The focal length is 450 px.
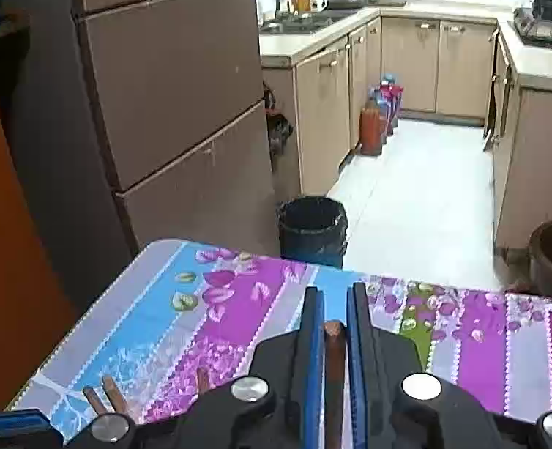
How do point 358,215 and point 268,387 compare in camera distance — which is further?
point 358,215

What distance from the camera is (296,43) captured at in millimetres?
1777

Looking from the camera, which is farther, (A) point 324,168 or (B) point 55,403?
(A) point 324,168

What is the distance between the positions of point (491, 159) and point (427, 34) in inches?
36.54

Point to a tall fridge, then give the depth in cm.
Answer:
[164,1], 81.8 cm

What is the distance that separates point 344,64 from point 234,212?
125.5 cm

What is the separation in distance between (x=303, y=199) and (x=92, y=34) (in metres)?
1.167

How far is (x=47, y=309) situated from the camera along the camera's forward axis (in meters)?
1.015

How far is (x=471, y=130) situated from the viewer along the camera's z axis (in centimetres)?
279.1

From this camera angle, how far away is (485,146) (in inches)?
101.98

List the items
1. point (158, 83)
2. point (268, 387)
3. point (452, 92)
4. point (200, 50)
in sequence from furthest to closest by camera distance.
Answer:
point (452, 92), point (200, 50), point (158, 83), point (268, 387)

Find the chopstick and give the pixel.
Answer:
(333, 412)

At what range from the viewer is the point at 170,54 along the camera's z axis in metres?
0.879

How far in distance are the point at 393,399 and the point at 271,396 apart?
2.3cm

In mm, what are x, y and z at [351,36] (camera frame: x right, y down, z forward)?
(372, -972, 2155)

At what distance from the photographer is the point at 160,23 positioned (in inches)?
32.62

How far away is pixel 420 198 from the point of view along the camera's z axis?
2188 mm

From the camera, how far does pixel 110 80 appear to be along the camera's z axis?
2.499 ft

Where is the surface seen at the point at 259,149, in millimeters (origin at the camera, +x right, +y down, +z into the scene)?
(-50, -218, 1297)
